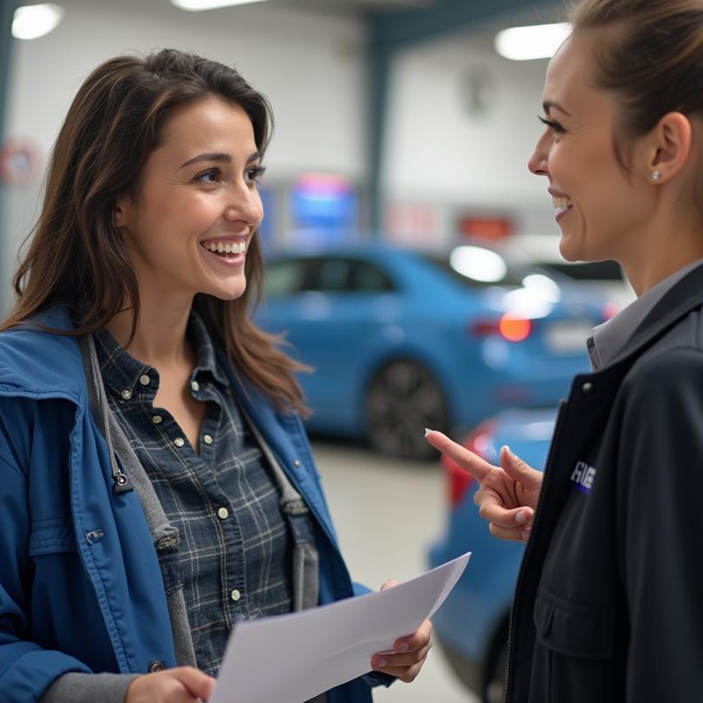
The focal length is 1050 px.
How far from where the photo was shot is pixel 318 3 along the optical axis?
13.8 m

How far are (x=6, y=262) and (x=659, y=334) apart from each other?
34.9ft

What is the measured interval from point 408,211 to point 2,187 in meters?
6.39

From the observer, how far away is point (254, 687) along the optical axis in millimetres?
1242

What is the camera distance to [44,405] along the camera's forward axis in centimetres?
151

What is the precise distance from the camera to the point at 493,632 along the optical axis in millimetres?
3045

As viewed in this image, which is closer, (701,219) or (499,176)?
(701,219)

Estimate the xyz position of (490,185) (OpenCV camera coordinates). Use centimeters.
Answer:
(223, -267, 1677)

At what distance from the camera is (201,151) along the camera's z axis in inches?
68.5

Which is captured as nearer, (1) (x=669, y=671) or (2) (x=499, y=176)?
(1) (x=669, y=671)

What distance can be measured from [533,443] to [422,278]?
4228mm

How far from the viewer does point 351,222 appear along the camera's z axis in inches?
588

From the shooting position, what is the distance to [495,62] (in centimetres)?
1678

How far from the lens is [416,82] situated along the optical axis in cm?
1530

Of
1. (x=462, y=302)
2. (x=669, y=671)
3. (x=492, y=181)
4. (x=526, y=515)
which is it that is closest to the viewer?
(x=669, y=671)

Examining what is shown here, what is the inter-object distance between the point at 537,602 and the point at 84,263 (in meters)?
0.93

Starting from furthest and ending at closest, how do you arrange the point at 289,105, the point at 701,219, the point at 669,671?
the point at 289,105 > the point at 701,219 > the point at 669,671

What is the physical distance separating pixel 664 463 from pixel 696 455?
0.11 ft

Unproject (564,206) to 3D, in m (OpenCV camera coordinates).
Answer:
(0.28, -0.19, 1.38)

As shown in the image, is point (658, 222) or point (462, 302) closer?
point (658, 222)

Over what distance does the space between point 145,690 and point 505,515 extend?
0.58 metres

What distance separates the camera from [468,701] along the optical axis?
372 centimetres

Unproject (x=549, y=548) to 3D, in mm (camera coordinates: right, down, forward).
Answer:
(240, 239, 1267)
